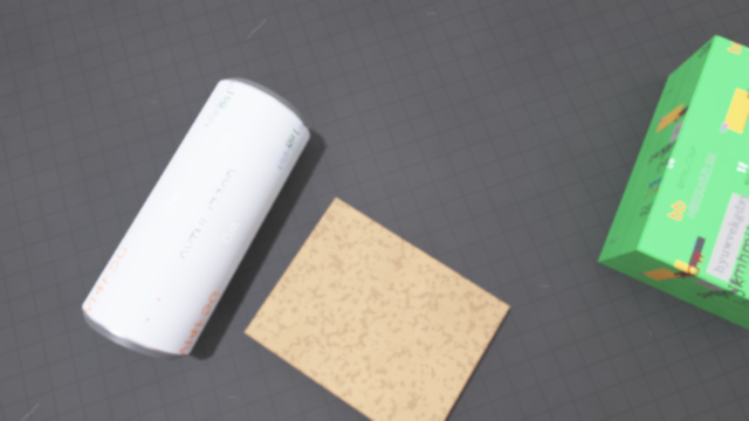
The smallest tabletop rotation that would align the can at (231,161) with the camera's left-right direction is 63°.
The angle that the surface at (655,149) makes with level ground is 90°.
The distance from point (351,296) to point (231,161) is 0.086 m.
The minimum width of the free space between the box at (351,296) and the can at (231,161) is 0.019 m.
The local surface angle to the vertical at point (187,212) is 83°.
